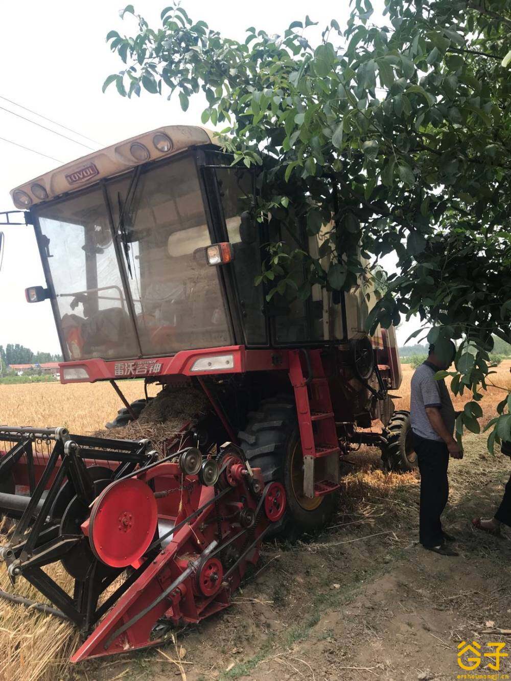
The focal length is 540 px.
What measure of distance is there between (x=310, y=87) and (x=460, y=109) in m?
0.85

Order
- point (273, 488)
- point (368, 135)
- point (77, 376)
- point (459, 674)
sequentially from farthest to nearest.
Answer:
point (77, 376), point (273, 488), point (368, 135), point (459, 674)

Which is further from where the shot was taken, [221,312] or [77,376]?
[77,376]

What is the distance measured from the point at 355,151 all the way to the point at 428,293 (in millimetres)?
1145

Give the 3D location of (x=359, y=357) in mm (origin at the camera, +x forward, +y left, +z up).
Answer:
(5594, -1073, -174)

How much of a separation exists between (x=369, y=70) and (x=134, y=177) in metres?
2.22

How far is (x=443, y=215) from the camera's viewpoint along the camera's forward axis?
5.27 m

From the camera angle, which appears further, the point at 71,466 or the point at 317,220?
the point at 317,220

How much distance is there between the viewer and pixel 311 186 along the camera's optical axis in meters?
4.05

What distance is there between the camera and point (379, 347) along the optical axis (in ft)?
23.5

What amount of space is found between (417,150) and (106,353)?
9.70ft

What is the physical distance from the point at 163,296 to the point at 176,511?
164 centimetres

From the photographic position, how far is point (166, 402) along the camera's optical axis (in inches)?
184

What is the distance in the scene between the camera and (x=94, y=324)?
4723 millimetres

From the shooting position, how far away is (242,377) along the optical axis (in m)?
4.54

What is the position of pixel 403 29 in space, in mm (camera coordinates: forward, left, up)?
(2891, -791, 1659)

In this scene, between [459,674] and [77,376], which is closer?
[459,674]

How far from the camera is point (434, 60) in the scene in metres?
2.55

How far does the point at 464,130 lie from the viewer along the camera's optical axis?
12.1 feet

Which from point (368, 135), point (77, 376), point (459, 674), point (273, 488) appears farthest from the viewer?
point (77, 376)

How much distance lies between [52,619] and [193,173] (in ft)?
9.75

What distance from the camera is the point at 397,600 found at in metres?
3.36

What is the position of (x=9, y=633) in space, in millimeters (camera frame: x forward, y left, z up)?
(2773, 1256, -1498)
